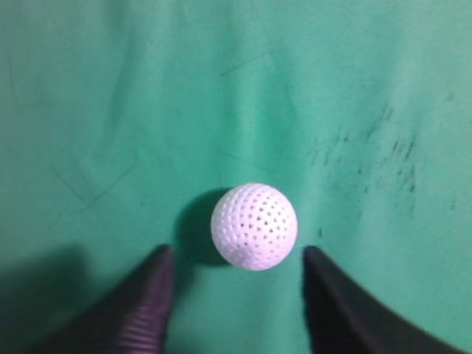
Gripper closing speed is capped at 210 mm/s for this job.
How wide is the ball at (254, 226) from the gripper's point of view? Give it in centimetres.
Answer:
4.0 centimeters
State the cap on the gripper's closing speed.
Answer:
210 mm/s
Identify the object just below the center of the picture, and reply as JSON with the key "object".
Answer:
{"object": "golf ball"}
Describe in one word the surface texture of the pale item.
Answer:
Dimpled
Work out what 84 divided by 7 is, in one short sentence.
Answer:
84 divided by 7 is 12.
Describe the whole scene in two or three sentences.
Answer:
A pale, pinkish-white ball with a dimpled surface, like a golf ball, rests on a green surface. The surface has some dark scuffs and crease-like lines. Two blurry dark gripper fingers reach in from the bottom edge.
